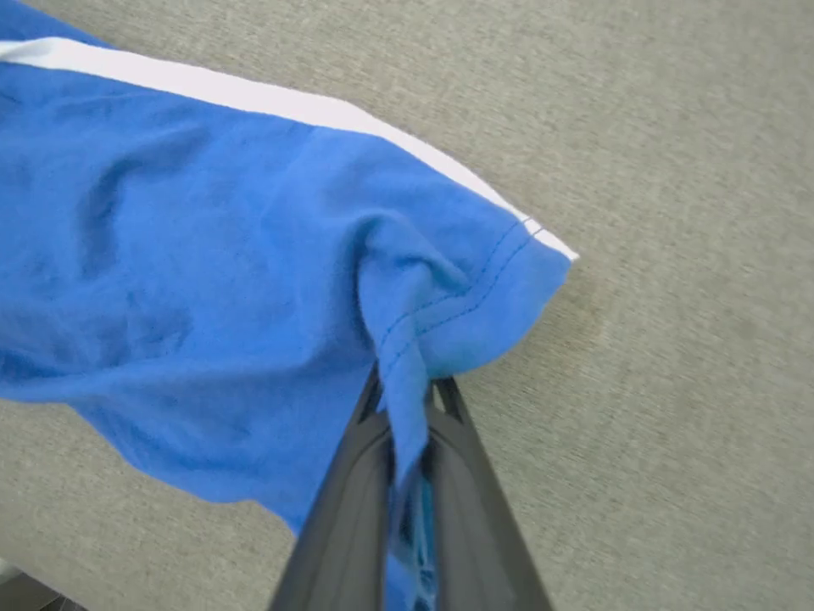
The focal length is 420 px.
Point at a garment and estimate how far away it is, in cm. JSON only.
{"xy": [170, 238], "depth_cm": 15.4}
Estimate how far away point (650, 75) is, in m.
0.180
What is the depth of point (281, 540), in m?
0.169
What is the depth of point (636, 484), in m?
0.169
